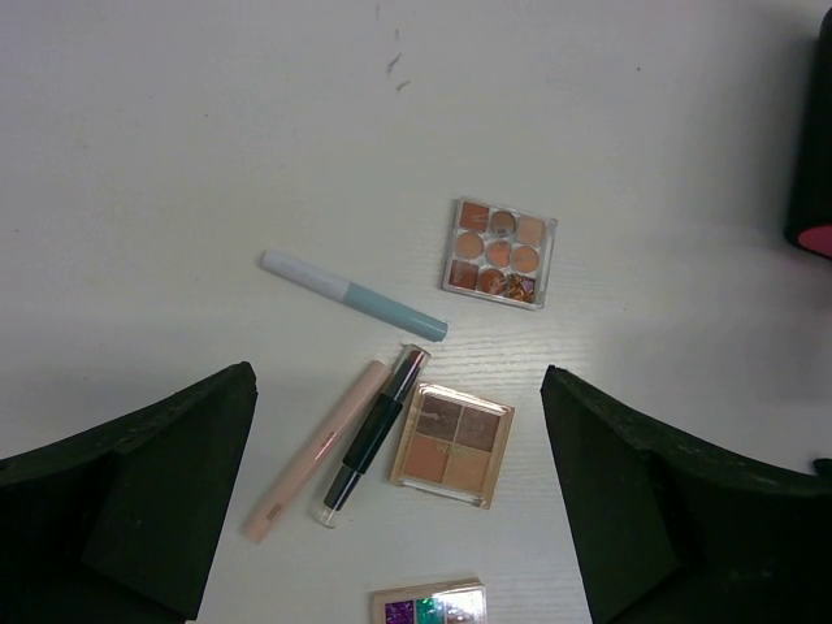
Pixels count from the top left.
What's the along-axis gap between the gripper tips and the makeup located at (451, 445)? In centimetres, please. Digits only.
6.4
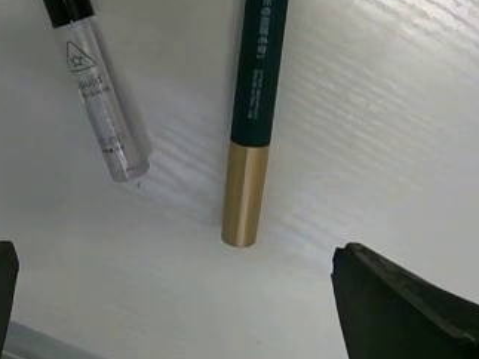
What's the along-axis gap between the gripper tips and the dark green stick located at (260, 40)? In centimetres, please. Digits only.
6.7
